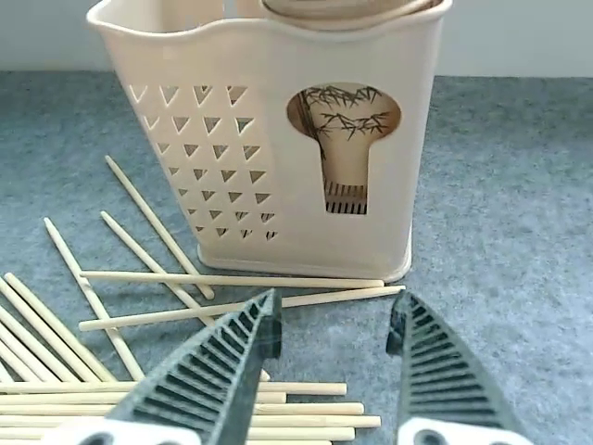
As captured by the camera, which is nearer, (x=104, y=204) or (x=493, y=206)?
(x=493, y=206)

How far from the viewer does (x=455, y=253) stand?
0.271 meters

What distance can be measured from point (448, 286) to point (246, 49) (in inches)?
7.00

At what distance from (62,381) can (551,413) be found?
25.7 cm

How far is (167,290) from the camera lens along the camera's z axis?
27.1 cm

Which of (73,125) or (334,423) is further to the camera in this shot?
(73,125)

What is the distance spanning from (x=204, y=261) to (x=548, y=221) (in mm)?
234

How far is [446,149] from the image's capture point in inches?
13.62

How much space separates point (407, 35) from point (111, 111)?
38.2cm

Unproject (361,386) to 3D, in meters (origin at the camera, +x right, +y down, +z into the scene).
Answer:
(0.028, 0.085, 0.217)

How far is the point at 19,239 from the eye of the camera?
12.51 inches

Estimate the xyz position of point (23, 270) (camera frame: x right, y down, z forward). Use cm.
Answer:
(-20.0, 3.3, 29.6)

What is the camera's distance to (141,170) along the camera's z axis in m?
0.365

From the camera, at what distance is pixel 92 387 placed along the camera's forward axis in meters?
0.222

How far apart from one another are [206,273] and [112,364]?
0.076m

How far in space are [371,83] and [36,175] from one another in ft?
1.110

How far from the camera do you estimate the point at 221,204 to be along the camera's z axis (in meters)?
0.237

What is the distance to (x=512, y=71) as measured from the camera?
412mm

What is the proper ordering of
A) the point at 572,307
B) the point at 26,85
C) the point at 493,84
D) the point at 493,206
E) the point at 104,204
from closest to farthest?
the point at 572,307 < the point at 493,206 < the point at 104,204 < the point at 493,84 < the point at 26,85

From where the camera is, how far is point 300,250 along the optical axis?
25.5cm

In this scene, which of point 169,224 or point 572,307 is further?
point 169,224

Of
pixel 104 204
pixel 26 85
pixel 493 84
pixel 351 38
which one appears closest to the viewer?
pixel 351 38

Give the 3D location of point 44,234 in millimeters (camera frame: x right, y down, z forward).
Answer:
(-201, 9, 320)
